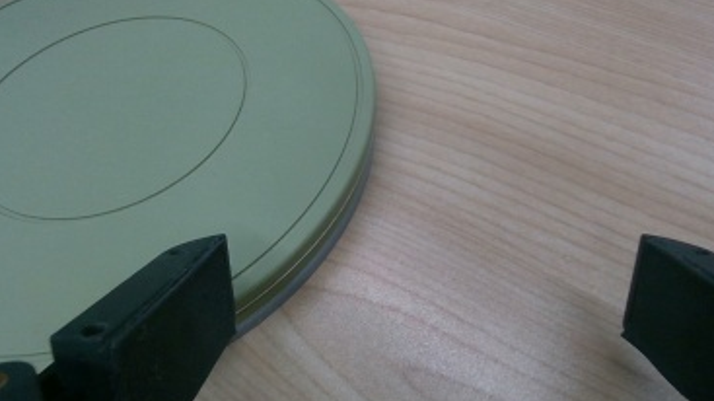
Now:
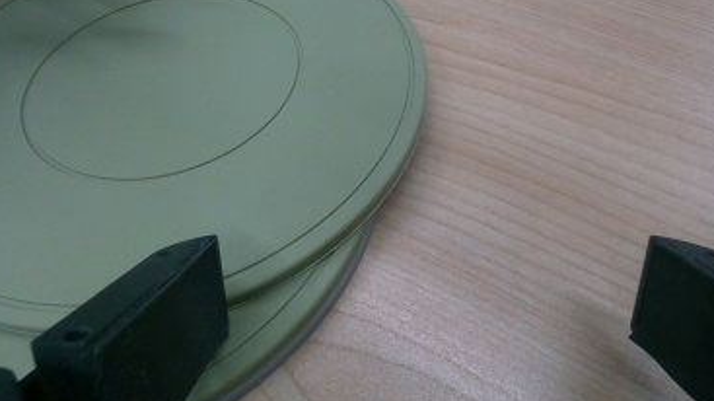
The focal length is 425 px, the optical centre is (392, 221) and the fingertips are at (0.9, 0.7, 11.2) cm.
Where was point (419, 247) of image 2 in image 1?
[407, 203]
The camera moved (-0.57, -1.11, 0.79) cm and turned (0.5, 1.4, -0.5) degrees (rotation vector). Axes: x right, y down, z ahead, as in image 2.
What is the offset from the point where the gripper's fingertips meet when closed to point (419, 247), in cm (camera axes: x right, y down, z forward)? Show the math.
Same point in image 1: (407, 203)
Lens distortion: small
Corrected for the turn = (407, 203) rotated by (-0.5, -1.4, 0.5) degrees = (397, 207)
Parallax in y = 207 - 247 = -40 px
Pixels from centre = 207 - 221 = -14 px
Depth = (focal length × move down - pixels from centre × move ahead) / parallax = (425 × (-1.11) - (-14) × 0.79) / (-40) = (-471.75 - (-11.06)) / (-40) = -460.69 / (-40) = 11.5 cm
Right of the camera = (x - centre x) × depth / focal length = (419 - 392) × 11.5 / 425 = 0.7 cm
Down from the camera = (y - centre y) × depth / focal length = (247 - 221) × 11.5 / 425 = 0.7 cm
Offset = (right, down, depth) - fingertips = (0.7, 0.7, 11.5) - (0.9, 0.7, 11.2) = (-0.2, 0.0, 0.3) cm
Between the fingers? yes
